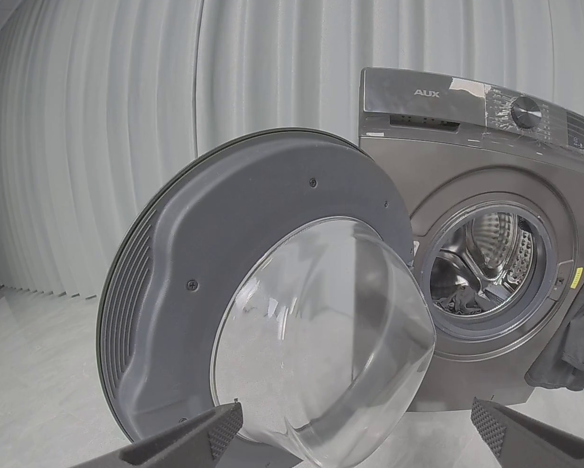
Checking: how far is pixel (154, 352) from my camera right now?

Looks like 152mm.

Depth estimate for pixel (379, 162), please.

It's roughly 407mm from the lens.

Tell me if pixel (226, 94) is beyond 2000mm from the camera.

Nope

